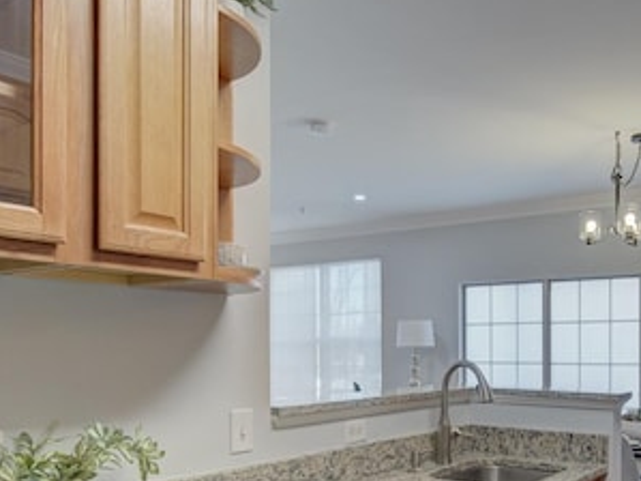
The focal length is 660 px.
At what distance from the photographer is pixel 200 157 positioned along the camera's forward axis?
1505 mm

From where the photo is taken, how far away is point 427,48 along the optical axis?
303 cm

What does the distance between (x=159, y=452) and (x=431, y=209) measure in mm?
5206

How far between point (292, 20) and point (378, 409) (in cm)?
161

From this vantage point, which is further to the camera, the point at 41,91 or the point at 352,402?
the point at 352,402

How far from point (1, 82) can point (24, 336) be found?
1.86 feet

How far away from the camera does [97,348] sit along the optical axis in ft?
5.54

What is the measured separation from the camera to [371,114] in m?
3.94

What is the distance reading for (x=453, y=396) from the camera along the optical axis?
273 cm

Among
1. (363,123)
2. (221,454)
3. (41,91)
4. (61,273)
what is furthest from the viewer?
(363,123)

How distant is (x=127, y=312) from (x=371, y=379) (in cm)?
565

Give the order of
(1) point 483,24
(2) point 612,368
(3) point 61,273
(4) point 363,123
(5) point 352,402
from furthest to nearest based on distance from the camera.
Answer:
(2) point 612,368
(4) point 363,123
(1) point 483,24
(5) point 352,402
(3) point 61,273

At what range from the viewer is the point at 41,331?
5.27 ft

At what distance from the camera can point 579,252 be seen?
5.70 meters

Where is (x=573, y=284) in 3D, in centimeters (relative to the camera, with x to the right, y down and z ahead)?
(230, 40, 571)

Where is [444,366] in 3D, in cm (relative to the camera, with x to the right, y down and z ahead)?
(130, 131, 661)

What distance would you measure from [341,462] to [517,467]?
2.52 ft

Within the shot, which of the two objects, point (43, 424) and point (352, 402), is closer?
point (43, 424)

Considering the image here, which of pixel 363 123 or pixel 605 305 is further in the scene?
pixel 605 305

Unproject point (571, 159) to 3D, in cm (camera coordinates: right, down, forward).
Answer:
(179, -56, 459)

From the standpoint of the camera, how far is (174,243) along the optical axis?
1.44 metres

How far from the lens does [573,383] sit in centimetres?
558

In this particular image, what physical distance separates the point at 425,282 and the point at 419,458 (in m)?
4.33
